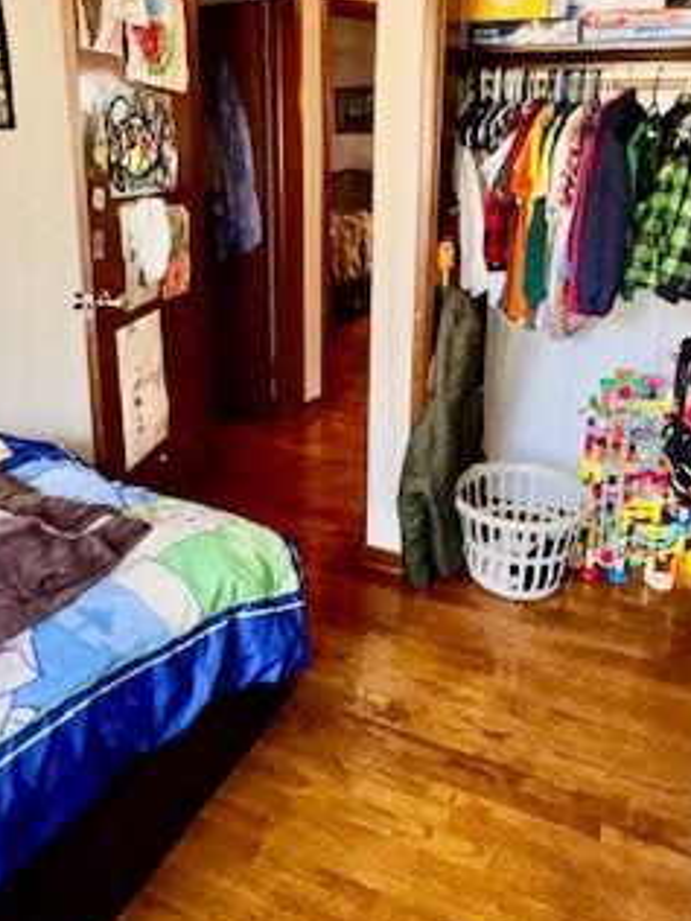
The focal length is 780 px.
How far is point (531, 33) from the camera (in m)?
2.225
